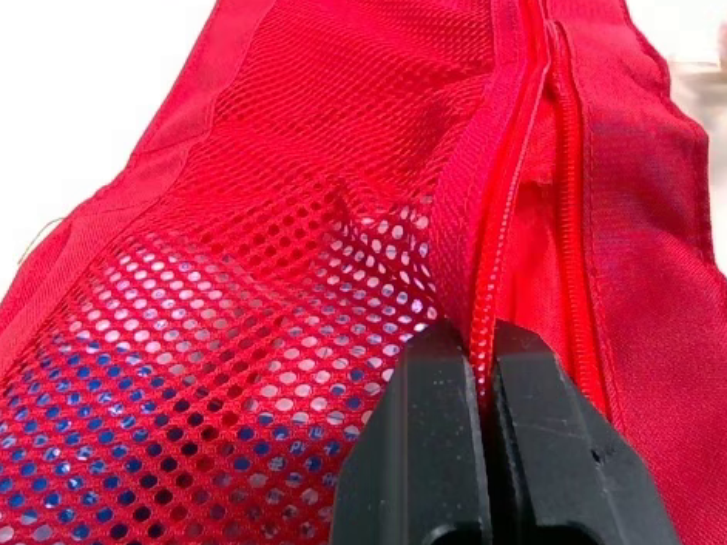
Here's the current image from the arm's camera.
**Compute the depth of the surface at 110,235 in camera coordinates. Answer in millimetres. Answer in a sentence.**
I'd estimate 155 millimetres.

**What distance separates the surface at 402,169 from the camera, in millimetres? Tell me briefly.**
About 148 millimetres.

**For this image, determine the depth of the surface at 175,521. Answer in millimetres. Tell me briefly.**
Maybe 96 millimetres.

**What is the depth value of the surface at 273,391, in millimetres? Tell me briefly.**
Depth: 111 millimetres.

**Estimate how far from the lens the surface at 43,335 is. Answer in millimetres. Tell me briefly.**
132 millimetres from the camera.

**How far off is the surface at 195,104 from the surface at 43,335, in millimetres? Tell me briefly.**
104 millimetres or so.

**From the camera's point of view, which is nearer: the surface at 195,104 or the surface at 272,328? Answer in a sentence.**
The closer one is the surface at 272,328.

